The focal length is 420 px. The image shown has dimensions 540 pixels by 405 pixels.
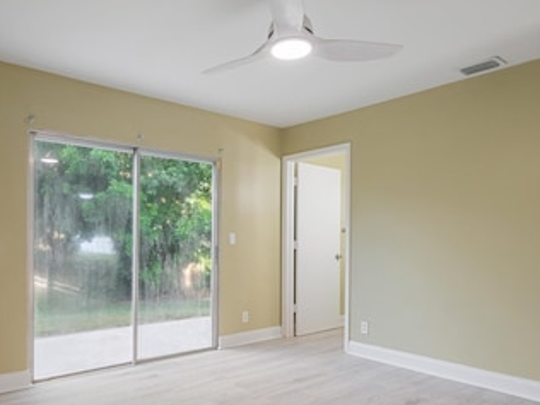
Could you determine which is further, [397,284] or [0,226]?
[397,284]

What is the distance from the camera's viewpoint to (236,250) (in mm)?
4799

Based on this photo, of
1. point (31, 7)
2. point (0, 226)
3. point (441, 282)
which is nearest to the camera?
point (31, 7)

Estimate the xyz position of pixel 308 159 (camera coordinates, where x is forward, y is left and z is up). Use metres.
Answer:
(5.51, -0.46, 0.51)

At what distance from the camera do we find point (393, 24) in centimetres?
289

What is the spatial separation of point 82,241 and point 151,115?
1.40 m

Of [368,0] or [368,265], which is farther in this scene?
[368,265]

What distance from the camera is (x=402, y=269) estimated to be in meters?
4.17

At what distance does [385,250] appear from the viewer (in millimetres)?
4317

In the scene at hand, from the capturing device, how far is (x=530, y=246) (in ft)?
11.2

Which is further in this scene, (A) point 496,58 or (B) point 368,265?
(B) point 368,265

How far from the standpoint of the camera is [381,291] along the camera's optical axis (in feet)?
14.1

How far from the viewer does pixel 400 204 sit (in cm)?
425

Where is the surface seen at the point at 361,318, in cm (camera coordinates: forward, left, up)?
(443, -94, -124)

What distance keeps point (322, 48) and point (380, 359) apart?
3138 millimetres

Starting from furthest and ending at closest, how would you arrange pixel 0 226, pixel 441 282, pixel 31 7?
pixel 441 282
pixel 0 226
pixel 31 7

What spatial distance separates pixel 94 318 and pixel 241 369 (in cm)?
143

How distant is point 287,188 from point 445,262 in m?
2.09

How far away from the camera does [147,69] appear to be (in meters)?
3.49

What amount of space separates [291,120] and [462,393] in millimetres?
3300

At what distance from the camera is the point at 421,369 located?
392cm

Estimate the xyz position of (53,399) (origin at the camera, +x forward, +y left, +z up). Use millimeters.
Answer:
(2974, 1646, -1498)

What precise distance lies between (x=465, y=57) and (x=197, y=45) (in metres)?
2.01
